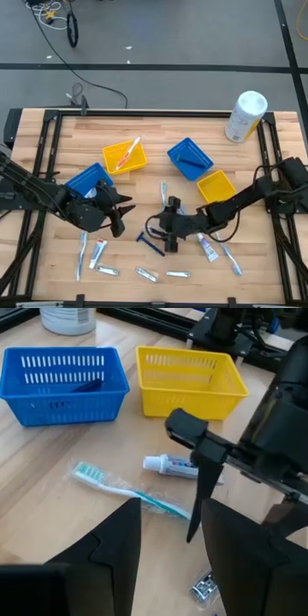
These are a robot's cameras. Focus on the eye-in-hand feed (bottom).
### Tell me if the tool tip is pointed at the white toothpaste tube at (166, 465) with no more than 0.03 m of miss.
No.

### Quick one: is the light-blue toothbrush at (127, 489) leftward of the tool tip?
Yes.

### Where along the depth axis is the white toothpaste tube at (166, 465), counting from the camera?
About 0.327 m.

### What's the remaining forward stroke to the light-blue toothbrush at (127, 489)?
0.193 m ahead.

